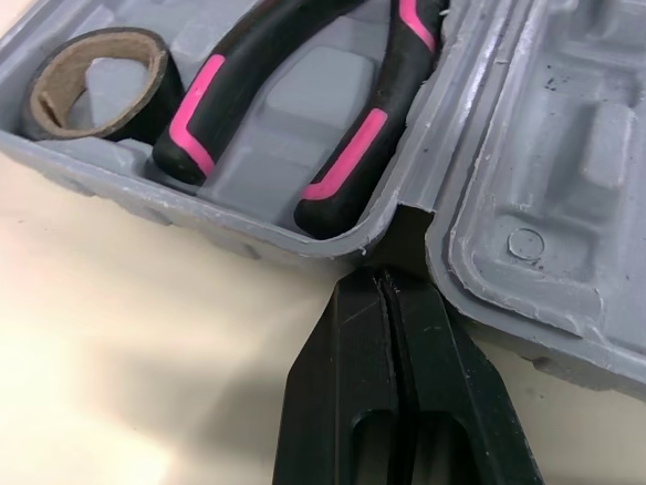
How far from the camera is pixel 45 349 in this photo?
0.361ft

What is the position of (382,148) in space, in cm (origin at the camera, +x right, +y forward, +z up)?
(1.3, 9.9, 2.1)

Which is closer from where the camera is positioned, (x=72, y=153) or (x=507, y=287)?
(x=507, y=287)

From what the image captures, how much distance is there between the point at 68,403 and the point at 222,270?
0.05m

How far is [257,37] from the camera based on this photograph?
11.8 centimetres

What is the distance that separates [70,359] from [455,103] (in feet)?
0.36

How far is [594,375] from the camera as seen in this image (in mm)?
76

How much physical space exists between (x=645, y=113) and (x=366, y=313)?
92 mm

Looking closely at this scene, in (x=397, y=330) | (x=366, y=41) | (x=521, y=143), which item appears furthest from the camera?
(x=366, y=41)

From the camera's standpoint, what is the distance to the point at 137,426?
99 millimetres

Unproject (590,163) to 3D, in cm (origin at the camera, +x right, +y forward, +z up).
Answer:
(6.2, 9.8, 1.8)

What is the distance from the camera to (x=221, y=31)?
0.12 meters

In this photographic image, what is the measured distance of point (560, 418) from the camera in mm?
87

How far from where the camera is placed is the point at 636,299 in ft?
0.29

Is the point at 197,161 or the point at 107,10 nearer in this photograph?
the point at 197,161

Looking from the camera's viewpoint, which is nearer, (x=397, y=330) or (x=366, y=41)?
(x=397, y=330)

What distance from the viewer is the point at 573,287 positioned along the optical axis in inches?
3.01

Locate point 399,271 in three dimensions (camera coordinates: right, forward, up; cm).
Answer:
(1.7, 9.3, -0.6)

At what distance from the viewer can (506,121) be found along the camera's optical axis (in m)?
0.09

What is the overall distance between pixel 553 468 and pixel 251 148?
101 mm

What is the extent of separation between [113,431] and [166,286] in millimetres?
35

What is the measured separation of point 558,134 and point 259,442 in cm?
10.1

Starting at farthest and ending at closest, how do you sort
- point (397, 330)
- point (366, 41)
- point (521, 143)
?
1. point (366, 41)
2. point (521, 143)
3. point (397, 330)
